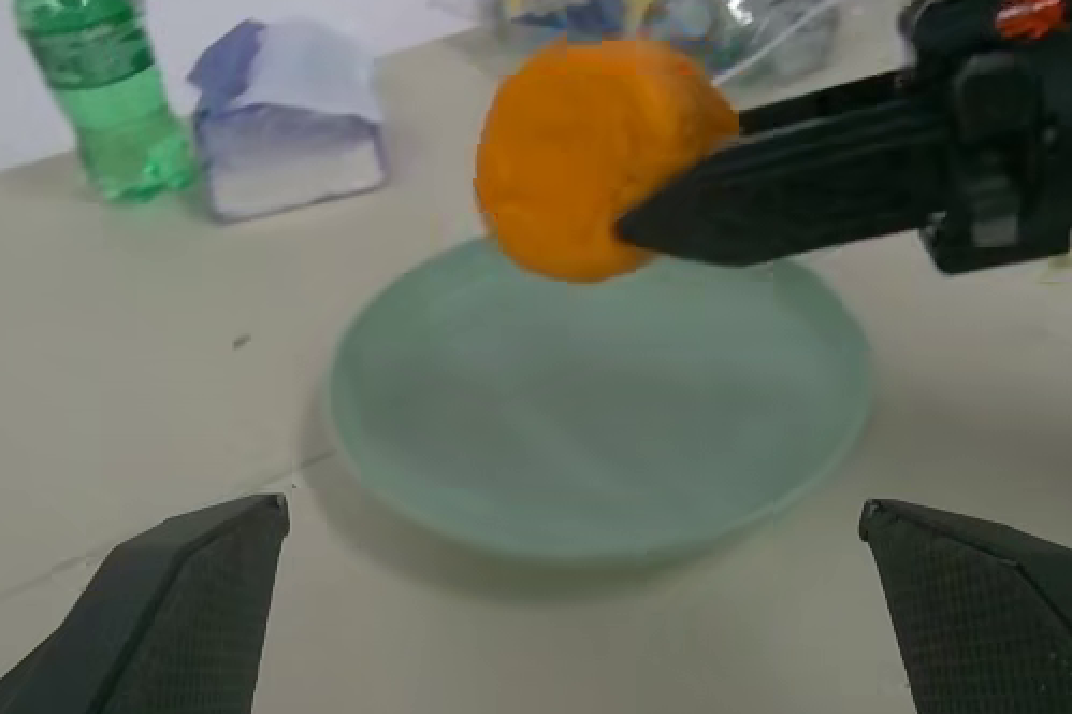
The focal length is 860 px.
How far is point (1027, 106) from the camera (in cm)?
17.0
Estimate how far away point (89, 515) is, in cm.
32.5
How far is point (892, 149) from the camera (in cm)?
18.2
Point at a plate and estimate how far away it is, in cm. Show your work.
Pixel: (630, 420)
Opposite edges: (329, 388), (862, 425)
Size in pixels = √((862 - 329)² + (425 - 388)²) = 534 px
Physical size ≈ 19.2 cm
Distance = focal length · physical size / size in pixels = 860 · 19.2 / 534 = 30.9 cm
